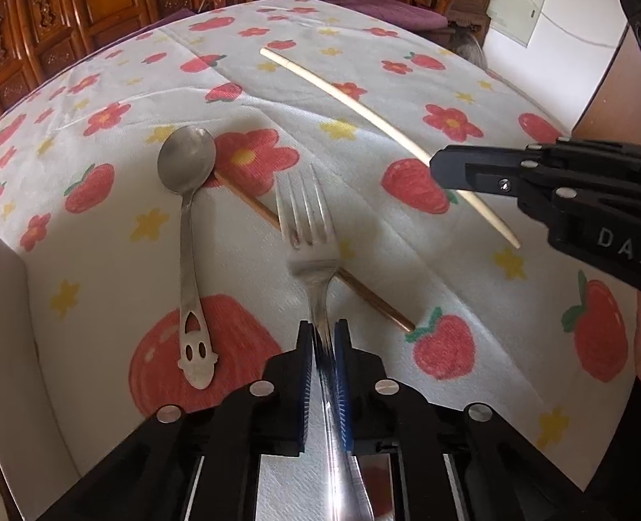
The fork at [312, 258] sits 14.4 centimetres from the camera.
Point [128, 48] is at a depth of 33.1 centimetres.
In this image, the depth of the brown chopstick at [373, 296] is roughly 14.5 centimetres.
The depth offset of point [428, 185] relative to point [374, 304] is 4.4 centimetres.
The image puts point [553, 287] at a depth of 15.3 centimetres.
From where the picture was taken, point [366, 244] is about 16.1 centimetres away.
The actual distance between the fork at [312, 258] and the brown chopstick at [373, 296] is close to 3.5 centimetres.
The distance between the camera and point [70, 264] comes out to 14.4 centimetres.
